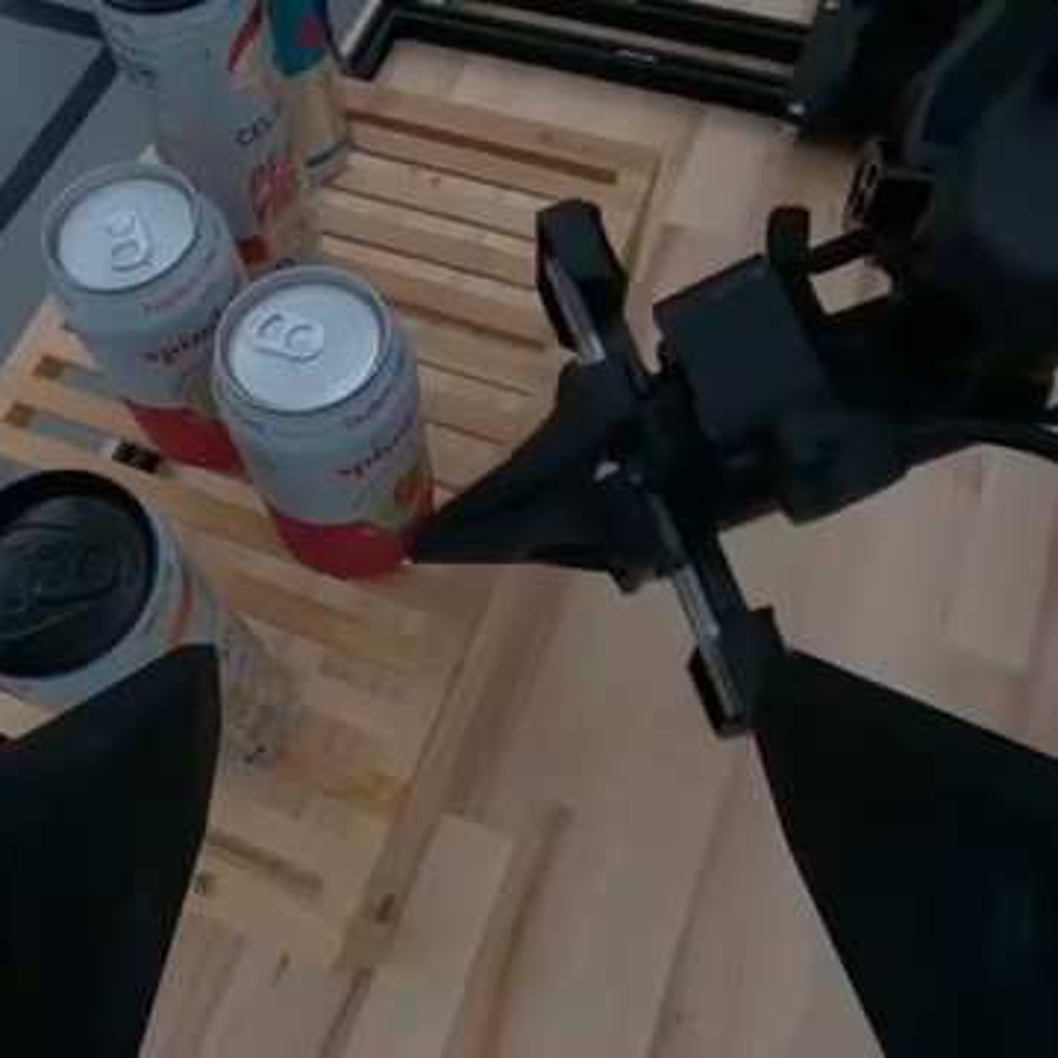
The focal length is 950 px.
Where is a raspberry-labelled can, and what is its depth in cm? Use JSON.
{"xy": [139, 248], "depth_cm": 31.2}
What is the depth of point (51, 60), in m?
1.991
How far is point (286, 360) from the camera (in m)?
0.289
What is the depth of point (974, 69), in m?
0.259
